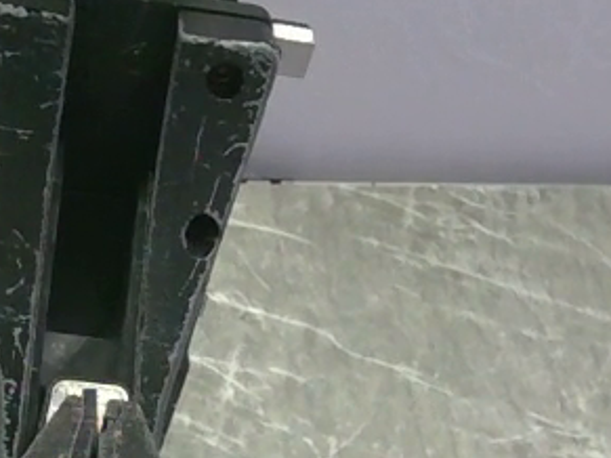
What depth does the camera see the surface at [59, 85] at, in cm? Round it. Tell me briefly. About 18 cm from the camera.
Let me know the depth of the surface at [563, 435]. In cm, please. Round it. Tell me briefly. Roughly 62 cm from the viewpoint.
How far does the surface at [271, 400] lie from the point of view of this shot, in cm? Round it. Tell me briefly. It's about 64 cm away.
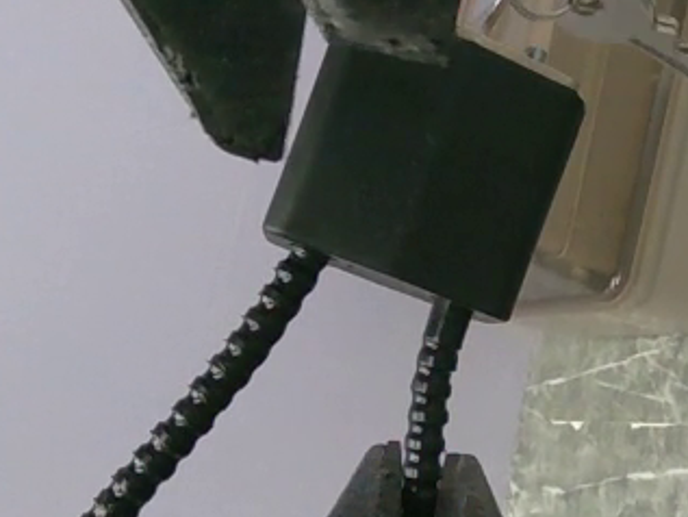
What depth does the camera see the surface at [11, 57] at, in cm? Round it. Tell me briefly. About 73 cm from the camera.
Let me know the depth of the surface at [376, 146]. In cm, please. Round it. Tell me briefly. Roughly 12 cm from the viewpoint.
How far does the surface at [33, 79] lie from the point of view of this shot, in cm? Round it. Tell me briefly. It's about 74 cm away.
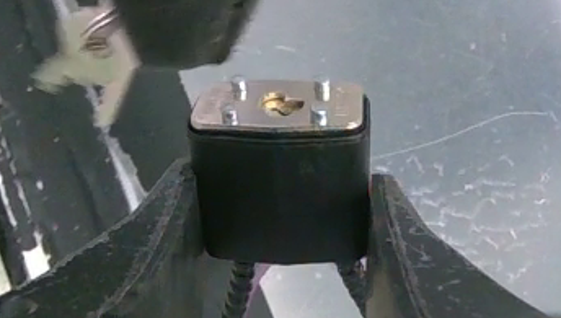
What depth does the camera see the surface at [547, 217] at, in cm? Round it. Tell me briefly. About 55 cm from the camera.
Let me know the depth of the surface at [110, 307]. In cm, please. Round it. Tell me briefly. Roughly 8 cm from the viewpoint.
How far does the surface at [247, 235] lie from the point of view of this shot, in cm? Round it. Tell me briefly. It's about 13 cm away.
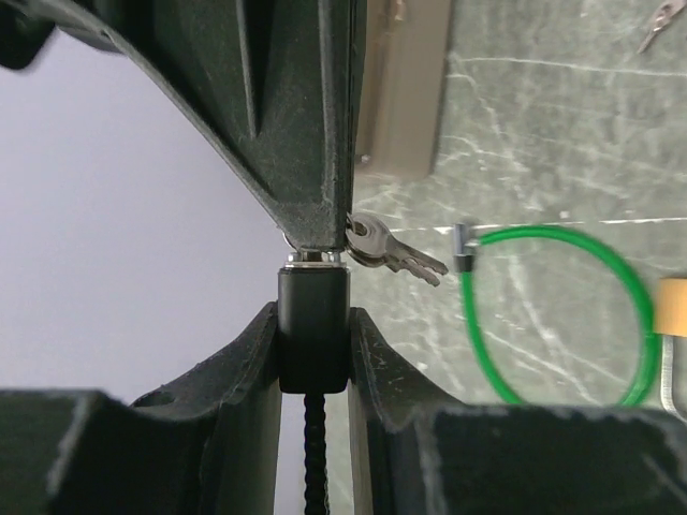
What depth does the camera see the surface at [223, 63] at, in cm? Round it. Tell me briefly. About 12 cm from the camera.
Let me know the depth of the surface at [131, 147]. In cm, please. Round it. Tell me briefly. Roughly 65 cm from the viewpoint.
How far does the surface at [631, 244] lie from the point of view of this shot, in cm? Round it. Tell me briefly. It's about 41 cm away.
